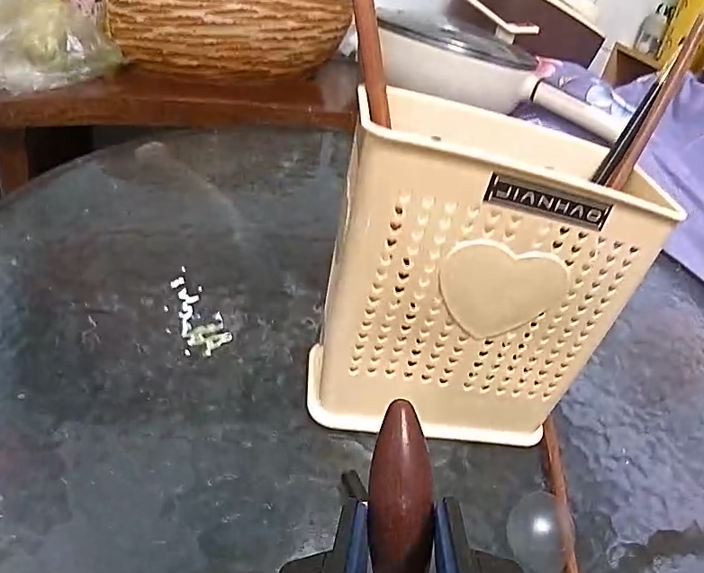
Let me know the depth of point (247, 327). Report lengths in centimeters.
Approx. 33.2 centimeters.
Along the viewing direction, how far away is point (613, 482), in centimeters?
Approx. 28.0 centimeters.
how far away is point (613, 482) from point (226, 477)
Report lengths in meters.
Approx. 0.216 meters.
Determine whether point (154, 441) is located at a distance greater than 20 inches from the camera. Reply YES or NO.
NO.
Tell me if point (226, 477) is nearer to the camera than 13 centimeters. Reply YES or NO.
NO.
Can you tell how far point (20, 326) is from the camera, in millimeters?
Approx. 292 millimeters.
